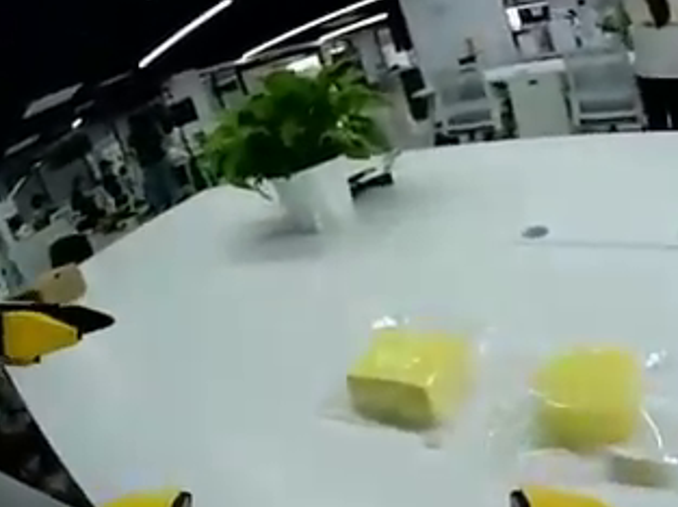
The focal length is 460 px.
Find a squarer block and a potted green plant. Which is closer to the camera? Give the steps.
Squarer block: pixel (408, 375), depth ≈ 36.5 cm
Potted green plant: pixel (300, 137), depth ≈ 79.2 cm
Depths: 36.5 < 79.2
Closer: squarer block
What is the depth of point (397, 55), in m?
5.17
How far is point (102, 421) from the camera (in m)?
0.52
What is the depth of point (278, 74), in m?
0.77
